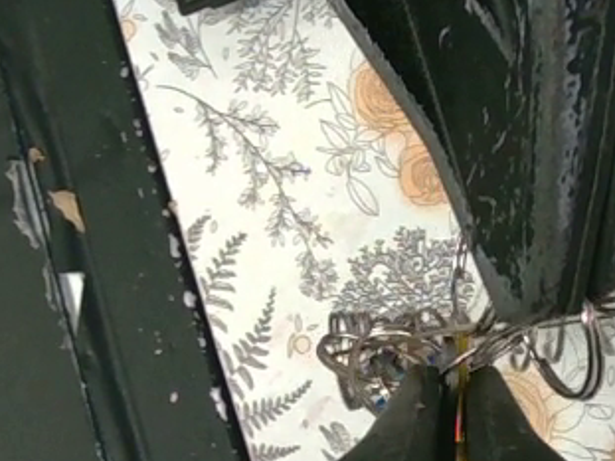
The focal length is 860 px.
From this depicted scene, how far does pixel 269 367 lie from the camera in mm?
374

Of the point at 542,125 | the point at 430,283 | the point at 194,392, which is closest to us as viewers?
the point at 542,125

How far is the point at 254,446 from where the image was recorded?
371mm

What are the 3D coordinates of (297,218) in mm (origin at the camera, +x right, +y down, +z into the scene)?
(-3, -5, 379)

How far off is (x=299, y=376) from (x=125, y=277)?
9.5 centimetres

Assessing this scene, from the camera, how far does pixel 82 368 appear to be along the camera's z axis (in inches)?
15.98

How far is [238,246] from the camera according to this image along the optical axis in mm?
388

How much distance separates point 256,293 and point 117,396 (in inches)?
3.12

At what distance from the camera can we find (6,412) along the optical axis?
41.6 cm

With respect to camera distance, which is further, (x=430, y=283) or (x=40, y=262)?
(x=40, y=262)

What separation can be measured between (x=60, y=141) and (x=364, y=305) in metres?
0.171

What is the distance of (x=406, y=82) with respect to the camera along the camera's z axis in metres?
0.124

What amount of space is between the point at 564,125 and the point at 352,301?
10.57 inches

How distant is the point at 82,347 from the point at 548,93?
0.342m

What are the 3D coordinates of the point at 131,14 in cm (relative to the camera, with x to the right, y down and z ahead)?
(-8.0, -10.1, 42.8)

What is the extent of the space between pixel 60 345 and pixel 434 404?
31.9 cm

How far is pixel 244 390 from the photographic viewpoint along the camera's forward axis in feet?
1.235

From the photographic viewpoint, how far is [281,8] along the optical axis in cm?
39.8

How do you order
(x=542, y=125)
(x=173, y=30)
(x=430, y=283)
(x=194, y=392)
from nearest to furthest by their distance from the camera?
(x=542, y=125) → (x=430, y=283) → (x=194, y=392) → (x=173, y=30)

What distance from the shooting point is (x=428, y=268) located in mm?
354

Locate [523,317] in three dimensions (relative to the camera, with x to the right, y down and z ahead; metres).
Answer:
(0.030, 0.012, 0.114)

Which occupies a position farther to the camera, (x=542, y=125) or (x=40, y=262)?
(x=40, y=262)

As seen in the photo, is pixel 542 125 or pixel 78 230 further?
pixel 78 230
